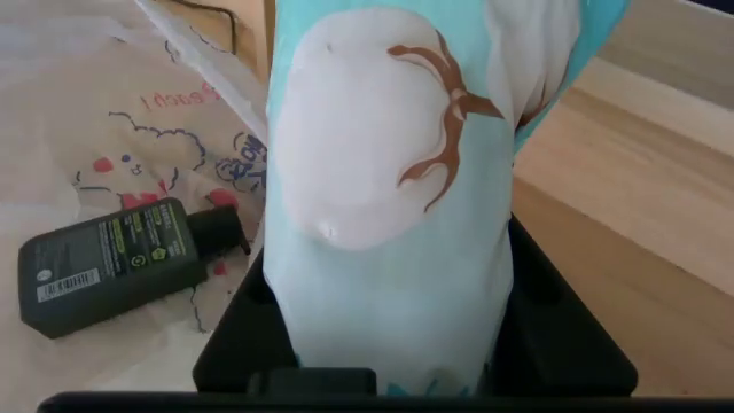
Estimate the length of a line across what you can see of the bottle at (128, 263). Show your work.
True size ≈ 6.7 cm
Edge pixels: (112, 213), (142, 306)
Size in the image = √((142 − 112)² + (306 − 213)²) = 98 px
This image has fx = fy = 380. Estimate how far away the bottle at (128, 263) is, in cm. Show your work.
Depth = focal length × true size / size in the image = 380 × 6.7 / 98 = 26.0 cm
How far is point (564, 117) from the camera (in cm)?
32.2
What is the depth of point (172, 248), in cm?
25.3
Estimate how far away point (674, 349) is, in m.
0.302
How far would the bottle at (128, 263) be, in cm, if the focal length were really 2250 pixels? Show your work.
Depth = focal length × true size / size in the image = 2250 × 6.7 / 98 = 153.8 cm
